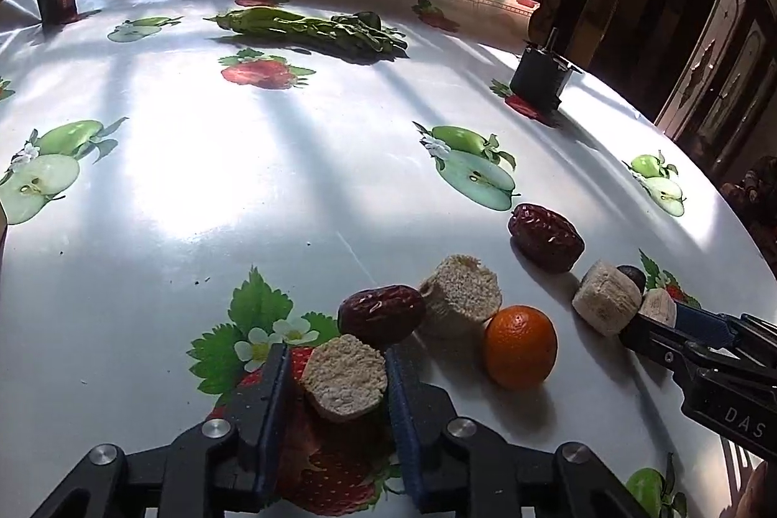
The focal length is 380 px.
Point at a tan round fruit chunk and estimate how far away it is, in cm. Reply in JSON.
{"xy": [344, 386], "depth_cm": 11.0}
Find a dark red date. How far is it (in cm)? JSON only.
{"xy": [380, 313], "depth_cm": 12.8}
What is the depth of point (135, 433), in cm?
10.1
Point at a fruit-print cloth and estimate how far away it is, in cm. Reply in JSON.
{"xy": [280, 160], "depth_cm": 19.9}
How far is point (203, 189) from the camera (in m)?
0.175
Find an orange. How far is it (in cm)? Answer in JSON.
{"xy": [520, 346], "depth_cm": 12.2}
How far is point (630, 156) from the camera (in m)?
0.332
